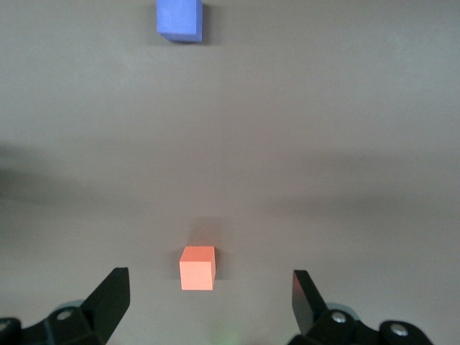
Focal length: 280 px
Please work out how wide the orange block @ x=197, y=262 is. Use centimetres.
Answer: 6.8 cm.
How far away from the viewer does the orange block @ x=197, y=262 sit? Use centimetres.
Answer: 52.7 cm.
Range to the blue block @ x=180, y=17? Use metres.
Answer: 0.411 m.
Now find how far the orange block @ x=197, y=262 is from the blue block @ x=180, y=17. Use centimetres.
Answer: 41.8 cm.
